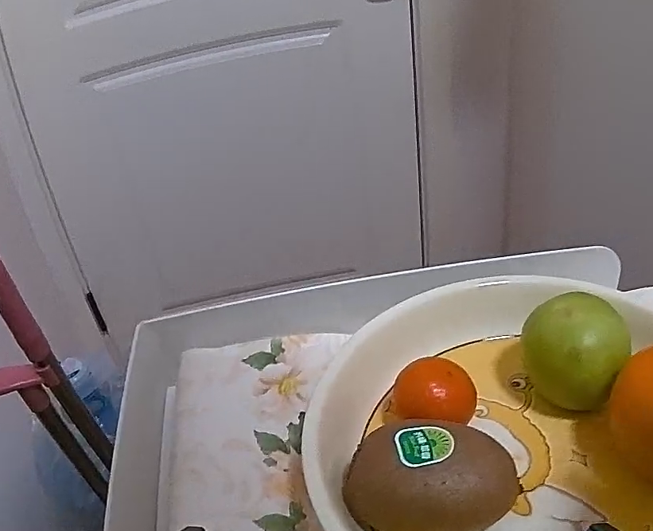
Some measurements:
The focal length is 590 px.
Prompt: What depth would a depth sensor at the camera report for pixel (320,11) in cm?
Response: ~102.4 cm

Prompt: depth from camera for pixel (415,99)
In cm, please.
Response: ~113.6 cm

Prompt: Now find how far pixel (39,274) is from pixel (374,115). In cm, please.
Response: ~75.2 cm

